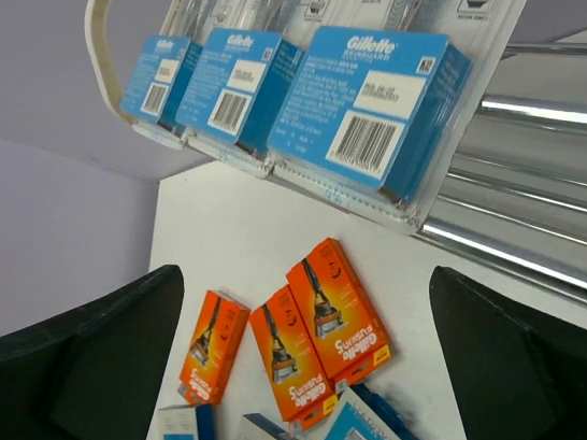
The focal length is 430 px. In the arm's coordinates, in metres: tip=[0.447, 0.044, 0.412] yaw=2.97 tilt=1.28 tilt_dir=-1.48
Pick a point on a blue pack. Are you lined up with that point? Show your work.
Blue pack: at (374, 94)
Spot straight below the gripper: (555, 323)
Offset right in the image ≈ 0.014 m (as if seen from straight overhead; perspective puts the point's pixel left of the landing spot)
Offset up in the image ≈ 0.082 m
Image right, in the arm's axes = (cos(yaw), sin(yaw)) = (cos(2.97), sin(2.97)) = (-0.985, 0.171)
Image up, in the arm's axes = (-sin(yaw), cos(yaw)) = (-0.171, -0.985)
Move = offset right · image right + offset up · image up = 0.014 · (-0.985, 0.171) + 0.082 · (-0.171, -0.985) = (-0.028, -0.078) m
New position = tip + move = (0.447, 0.044) + (-0.028, -0.078) = (0.419, -0.034) m
Distance to move = √((-0.028)² + (-0.078)²) = 0.083 m
Lined up (within 0.02 m)? 0.083 ≥ 0.02, so no
